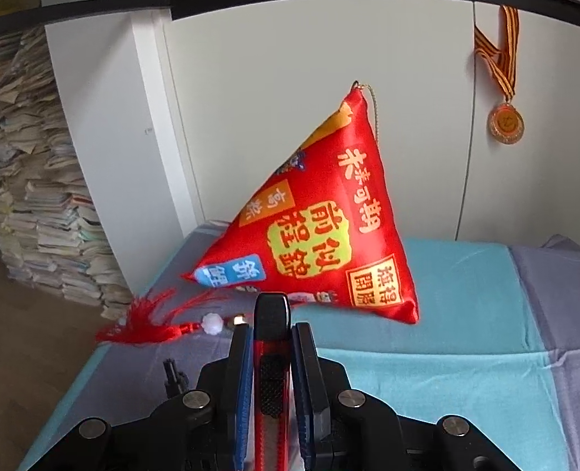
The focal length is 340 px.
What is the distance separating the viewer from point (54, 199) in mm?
862

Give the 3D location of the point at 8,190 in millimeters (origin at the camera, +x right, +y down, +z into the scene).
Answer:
(-1021, -173, 927)

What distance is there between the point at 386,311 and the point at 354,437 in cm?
24.0

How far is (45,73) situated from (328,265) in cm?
80.6

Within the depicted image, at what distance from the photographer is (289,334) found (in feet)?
0.391

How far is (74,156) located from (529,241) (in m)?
1.060

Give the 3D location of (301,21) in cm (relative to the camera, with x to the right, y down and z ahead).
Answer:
(2.3, -33.6, 46.4)

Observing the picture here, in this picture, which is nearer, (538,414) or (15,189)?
(538,414)

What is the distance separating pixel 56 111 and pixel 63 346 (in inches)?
29.95

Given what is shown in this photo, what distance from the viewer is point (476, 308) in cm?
30.2

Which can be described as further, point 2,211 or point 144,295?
point 2,211

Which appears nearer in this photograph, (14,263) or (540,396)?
(540,396)

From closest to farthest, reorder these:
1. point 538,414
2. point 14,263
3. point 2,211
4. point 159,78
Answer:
point 538,414 → point 159,78 → point 2,211 → point 14,263

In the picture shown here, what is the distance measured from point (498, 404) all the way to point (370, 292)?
0.148 metres

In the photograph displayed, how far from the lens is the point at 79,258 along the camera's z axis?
3.161 feet

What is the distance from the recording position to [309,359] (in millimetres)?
96

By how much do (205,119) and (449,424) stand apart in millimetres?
620

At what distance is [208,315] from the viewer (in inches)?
12.78

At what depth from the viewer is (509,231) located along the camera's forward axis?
0.574 m

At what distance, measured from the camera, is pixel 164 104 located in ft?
1.869

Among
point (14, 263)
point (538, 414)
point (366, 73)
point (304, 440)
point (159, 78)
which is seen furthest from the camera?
point (14, 263)

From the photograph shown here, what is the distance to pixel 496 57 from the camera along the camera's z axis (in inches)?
16.36

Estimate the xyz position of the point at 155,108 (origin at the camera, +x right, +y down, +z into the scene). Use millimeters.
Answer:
(-238, -230, 549)
